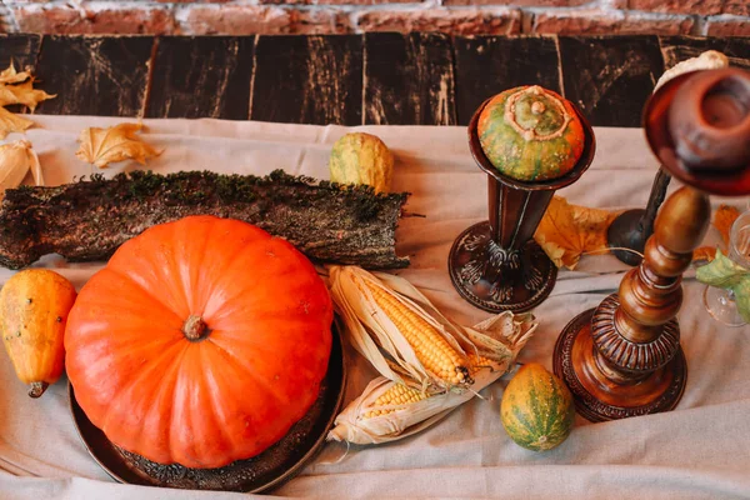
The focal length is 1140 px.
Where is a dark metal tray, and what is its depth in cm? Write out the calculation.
Position in the image: (239, 470)
Edges: (106, 470), (331, 425)
Size in the image = √((331 - 106)² + (470 - 425)²) = 229 px
Actual size ≈ 23.5 cm
Distance from the camera = focal length · actual size / size in the image = 1140 · 23.5 / 229 = 117.0 cm
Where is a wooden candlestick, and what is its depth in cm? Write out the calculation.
Position in the image: (638, 325)
Edges: (593, 420), (695, 190)
Size in the image = √((695 - 593)² + (420 - 190)²) = 252 px
Actual size ≈ 25.3 cm
Distance from the camera = focal length · actual size / size in the image = 1140 · 25.3 / 252 = 114.5 cm
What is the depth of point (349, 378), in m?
1.226
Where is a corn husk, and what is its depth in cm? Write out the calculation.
Position in the image: (405, 361)
Edges: (368, 359), (520, 349)
Size in the image = √((520 - 368)² + (359 - 349)²) = 152 px
Actual size ≈ 16.1 cm
Distance from the camera = focal length · actual size / size in the image = 1140 · 16.1 / 152 = 120.8 cm
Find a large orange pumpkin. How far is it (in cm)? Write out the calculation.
Position in the image: (200, 341)
Edges: (75, 391), (325, 291)
Size in the image = √((325 - 75)² + (391 - 291)²) = 269 px
Actual size ≈ 26.4 cm
Distance from the camera = focal length · actual size / size in the image = 1140 · 26.4 / 269 = 111.9 cm
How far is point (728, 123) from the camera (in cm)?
84.3
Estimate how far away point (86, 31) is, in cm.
158.8
